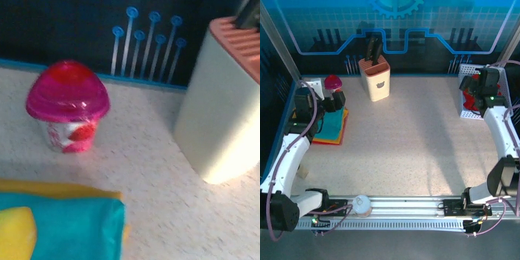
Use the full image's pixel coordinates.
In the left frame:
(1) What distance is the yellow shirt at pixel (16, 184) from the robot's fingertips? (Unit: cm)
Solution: 28.6
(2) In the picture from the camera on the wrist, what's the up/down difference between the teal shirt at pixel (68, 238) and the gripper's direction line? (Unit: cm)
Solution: down by 13.4
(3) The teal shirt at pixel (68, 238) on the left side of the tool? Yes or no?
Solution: Yes.
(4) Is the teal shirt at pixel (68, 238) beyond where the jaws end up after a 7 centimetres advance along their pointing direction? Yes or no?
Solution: Yes.
